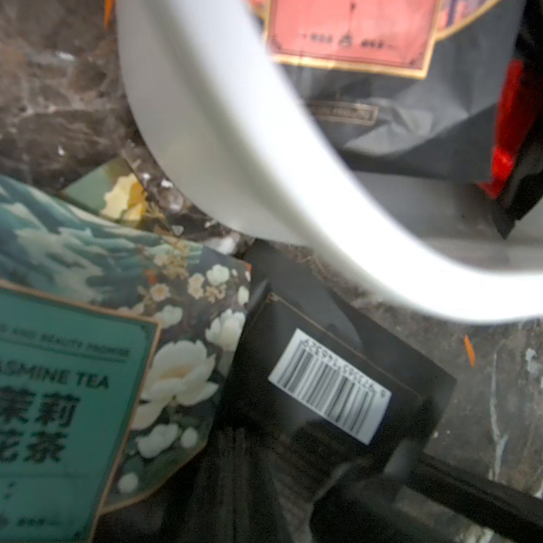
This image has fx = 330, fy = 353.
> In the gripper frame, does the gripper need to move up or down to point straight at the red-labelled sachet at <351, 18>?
up
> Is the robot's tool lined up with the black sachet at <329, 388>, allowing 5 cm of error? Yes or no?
yes
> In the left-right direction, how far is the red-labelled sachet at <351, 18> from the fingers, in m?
right: 0.023 m
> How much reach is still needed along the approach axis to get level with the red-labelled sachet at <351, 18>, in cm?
2.1 cm
